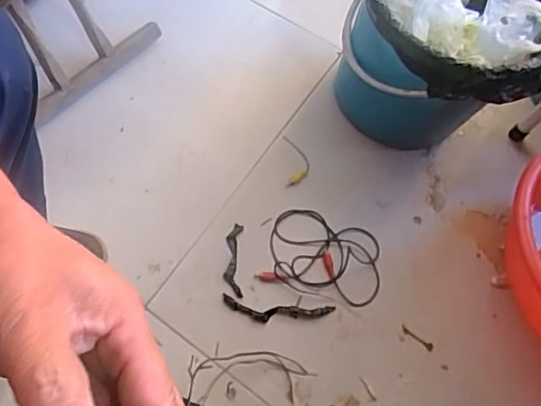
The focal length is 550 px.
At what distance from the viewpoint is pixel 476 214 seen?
35.90 inches

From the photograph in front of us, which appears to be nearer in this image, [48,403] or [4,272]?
[48,403]

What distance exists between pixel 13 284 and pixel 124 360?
0.190ft

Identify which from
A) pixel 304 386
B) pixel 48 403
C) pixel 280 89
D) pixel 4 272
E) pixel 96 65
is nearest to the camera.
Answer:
pixel 48 403

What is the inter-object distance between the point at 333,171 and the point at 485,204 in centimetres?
23.1

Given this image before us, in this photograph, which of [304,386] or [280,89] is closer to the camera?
[304,386]

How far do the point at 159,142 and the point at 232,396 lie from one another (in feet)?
1.25

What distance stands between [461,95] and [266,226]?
0.32m

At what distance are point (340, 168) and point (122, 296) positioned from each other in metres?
0.70

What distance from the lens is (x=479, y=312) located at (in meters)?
0.85

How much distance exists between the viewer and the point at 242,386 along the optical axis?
738 mm

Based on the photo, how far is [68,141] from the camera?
81.7 centimetres

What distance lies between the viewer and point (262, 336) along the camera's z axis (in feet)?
2.51

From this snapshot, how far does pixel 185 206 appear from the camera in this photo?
82.5 centimetres

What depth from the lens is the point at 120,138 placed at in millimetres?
854

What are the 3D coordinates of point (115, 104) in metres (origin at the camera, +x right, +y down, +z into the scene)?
(-0.255, -0.160, 0.863)

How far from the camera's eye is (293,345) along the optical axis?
76.9cm

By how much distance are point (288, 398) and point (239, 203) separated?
10.59 inches

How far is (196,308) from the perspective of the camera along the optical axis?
0.77 meters

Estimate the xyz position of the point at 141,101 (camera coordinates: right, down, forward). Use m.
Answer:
(-0.214, -0.168, 0.881)

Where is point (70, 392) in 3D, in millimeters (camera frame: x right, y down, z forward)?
(-69, 65, 190)

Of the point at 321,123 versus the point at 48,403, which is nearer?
the point at 48,403

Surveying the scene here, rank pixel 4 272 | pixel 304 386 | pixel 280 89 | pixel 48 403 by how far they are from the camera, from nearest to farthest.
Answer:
1. pixel 48 403
2. pixel 4 272
3. pixel 304 386
4. pixel 280 89
